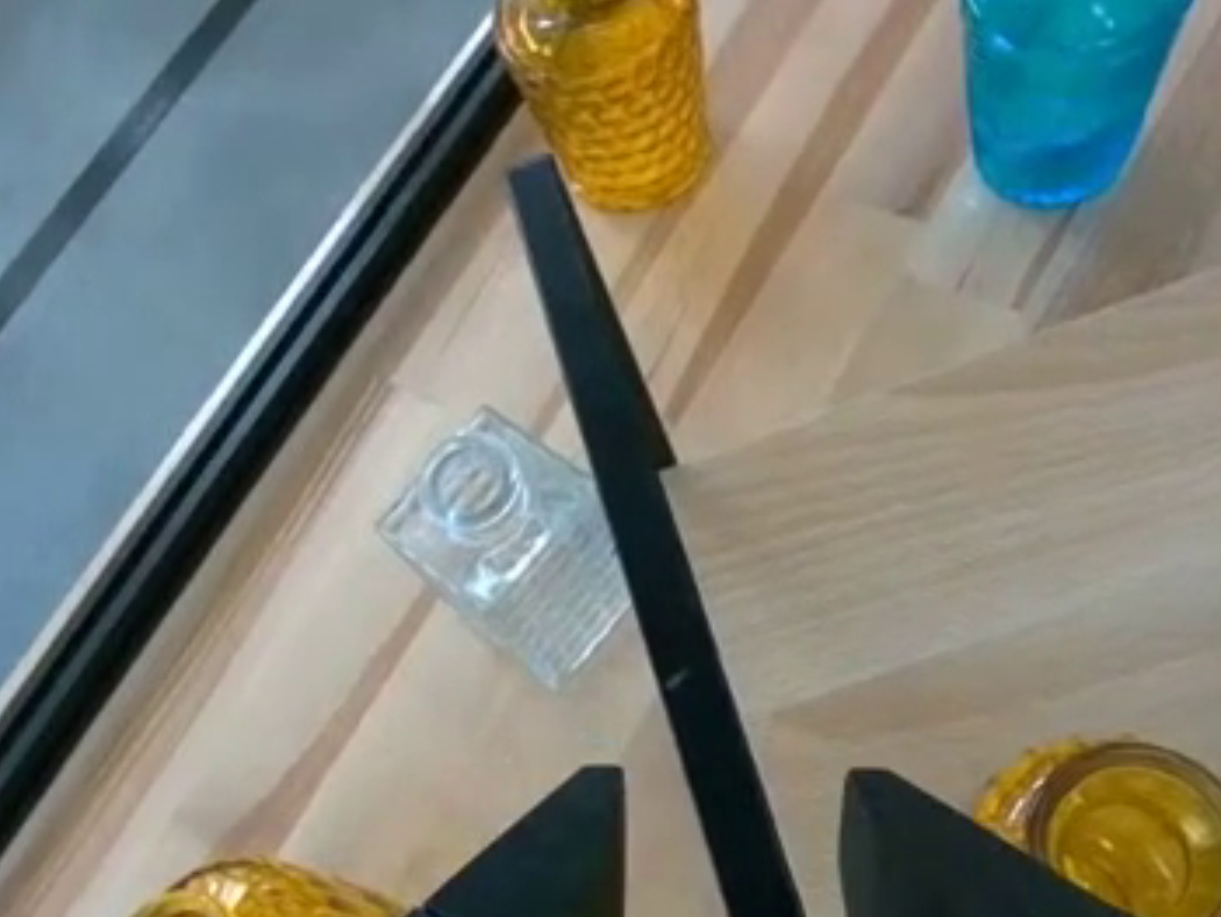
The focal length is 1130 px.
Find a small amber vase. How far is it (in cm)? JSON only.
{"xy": [594, 40], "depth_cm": 37.4}
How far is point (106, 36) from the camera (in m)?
1.909
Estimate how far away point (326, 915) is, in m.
0.306
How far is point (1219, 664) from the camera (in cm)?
29.6
